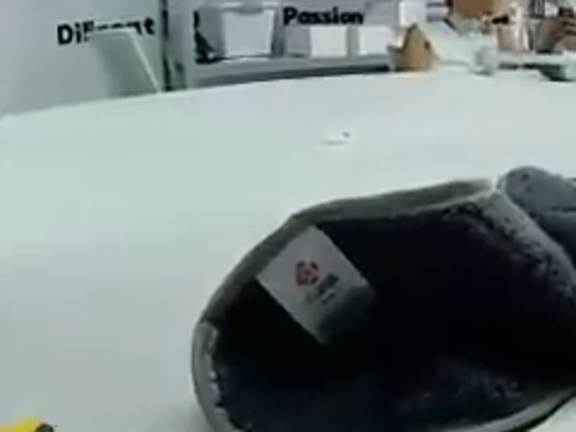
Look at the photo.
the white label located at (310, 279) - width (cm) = 2.9
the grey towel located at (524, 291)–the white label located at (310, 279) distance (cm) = 7.9
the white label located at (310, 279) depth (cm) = 18.6
